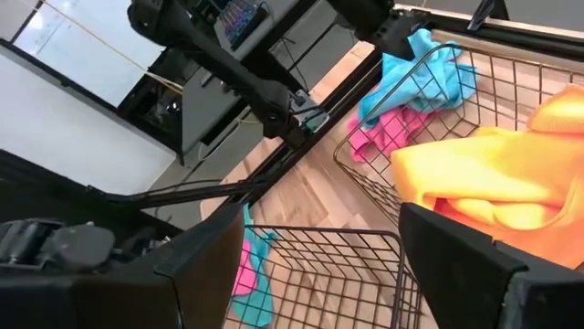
Q1. how much do we shift the wrist sideways to center the fingers on the pink towel near column 402, row 120
Answer in a sentence.
A1. I need to move sideways to line up with the pink towel near column 402, row 120, and the move is 169 mm to the right.

